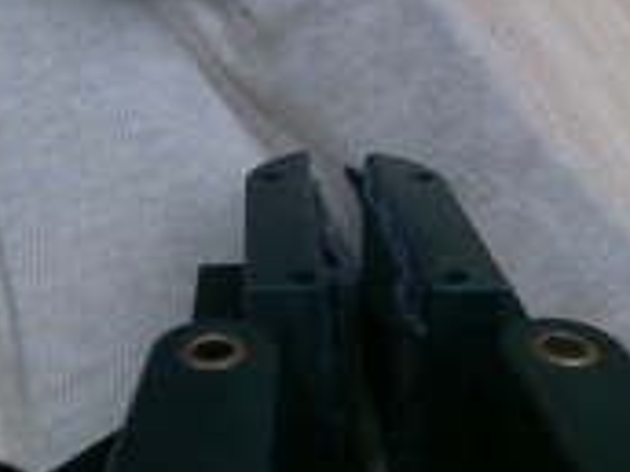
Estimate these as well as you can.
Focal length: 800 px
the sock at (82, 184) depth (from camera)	0.100 m.
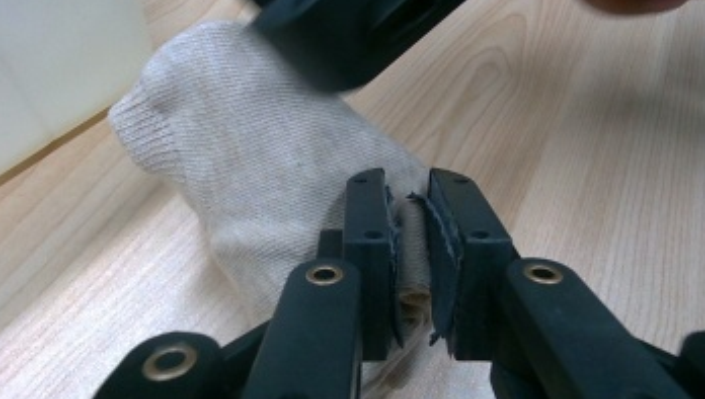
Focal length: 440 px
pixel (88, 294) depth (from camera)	0.122 m.
